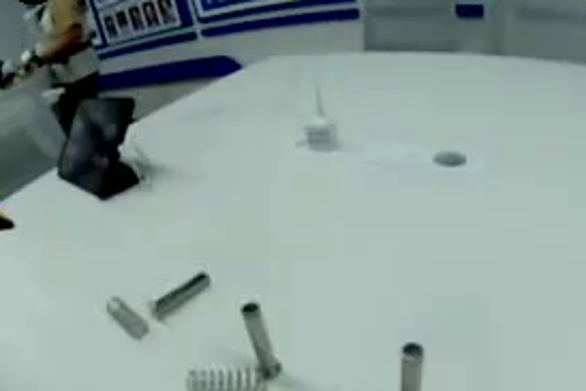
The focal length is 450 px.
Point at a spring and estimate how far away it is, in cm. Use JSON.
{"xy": [219, 377], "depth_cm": 28.9}
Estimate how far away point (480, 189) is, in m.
0.405
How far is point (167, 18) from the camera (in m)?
2.930
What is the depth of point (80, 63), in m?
2.217
